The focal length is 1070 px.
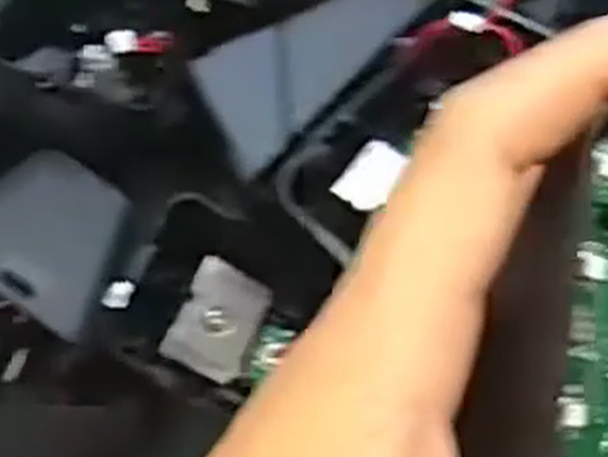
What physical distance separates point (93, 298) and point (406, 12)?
9.9 cm

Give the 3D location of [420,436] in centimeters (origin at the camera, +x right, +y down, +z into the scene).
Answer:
(1.6, 2.9, 14.9)

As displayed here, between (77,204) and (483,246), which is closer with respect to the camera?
(483,246)

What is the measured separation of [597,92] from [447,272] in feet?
0.11

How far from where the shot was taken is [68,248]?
23.4cm

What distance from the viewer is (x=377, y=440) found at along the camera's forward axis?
14.6 cm

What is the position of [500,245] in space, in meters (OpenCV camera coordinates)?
(0.028, 0.003, 0.156)

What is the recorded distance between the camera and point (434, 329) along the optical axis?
152mm

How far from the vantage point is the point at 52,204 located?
0.24 meters

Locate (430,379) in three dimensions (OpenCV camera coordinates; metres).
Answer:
(0.018, 0.021, 0.151)

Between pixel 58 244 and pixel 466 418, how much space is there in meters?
0.11

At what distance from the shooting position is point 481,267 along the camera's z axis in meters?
0.15

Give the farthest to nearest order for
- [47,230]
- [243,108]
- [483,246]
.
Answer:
[243,108] → [47,230] → [483,246]

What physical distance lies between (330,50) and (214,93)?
0.03 metres

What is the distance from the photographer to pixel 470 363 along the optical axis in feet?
0.51

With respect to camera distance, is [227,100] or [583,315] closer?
[583,315]

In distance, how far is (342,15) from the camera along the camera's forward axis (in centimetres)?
26.1

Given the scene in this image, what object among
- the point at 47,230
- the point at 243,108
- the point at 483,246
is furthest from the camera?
the point at 243,108

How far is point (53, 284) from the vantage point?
0.23 metres

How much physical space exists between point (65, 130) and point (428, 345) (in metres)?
0.12

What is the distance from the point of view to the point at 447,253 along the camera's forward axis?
6.04 inches

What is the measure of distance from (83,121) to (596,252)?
0.13 meters

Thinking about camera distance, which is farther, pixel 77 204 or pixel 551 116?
pixel 77 204
